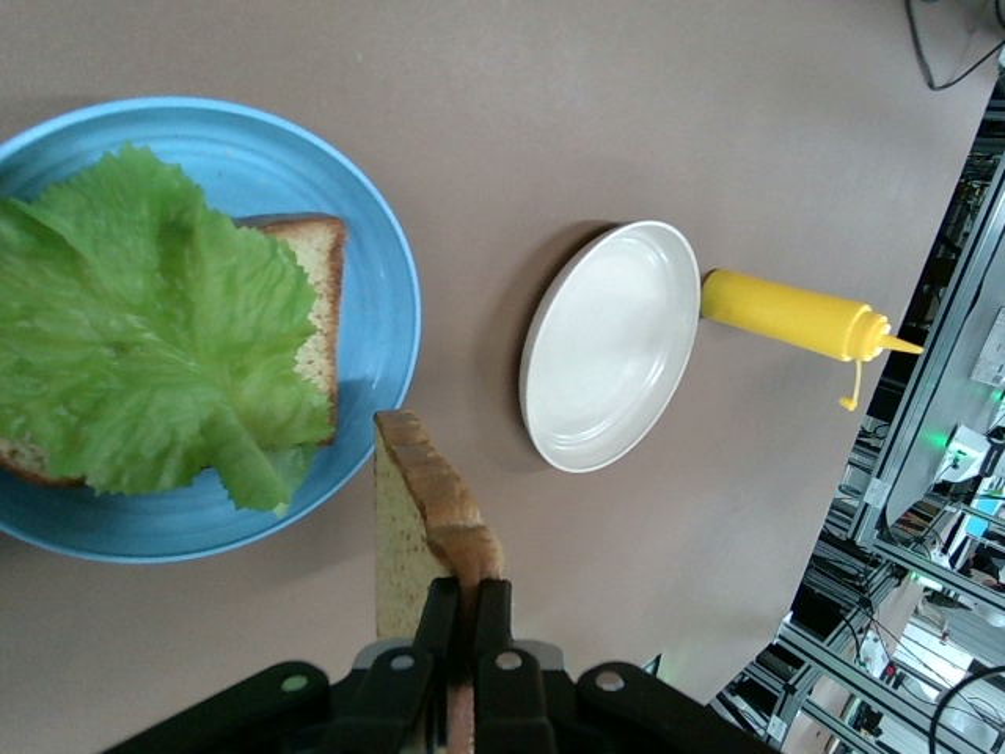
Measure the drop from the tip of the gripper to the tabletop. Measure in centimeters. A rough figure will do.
19
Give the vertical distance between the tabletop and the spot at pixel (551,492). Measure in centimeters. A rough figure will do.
0
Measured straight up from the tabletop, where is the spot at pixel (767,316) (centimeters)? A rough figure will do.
7
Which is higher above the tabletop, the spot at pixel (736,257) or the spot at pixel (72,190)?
spot at pixel (72,190)
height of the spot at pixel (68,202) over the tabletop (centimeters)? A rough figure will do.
3
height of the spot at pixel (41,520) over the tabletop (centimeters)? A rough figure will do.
2
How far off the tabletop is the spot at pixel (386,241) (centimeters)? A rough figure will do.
2
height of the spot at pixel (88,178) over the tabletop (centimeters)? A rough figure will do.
3
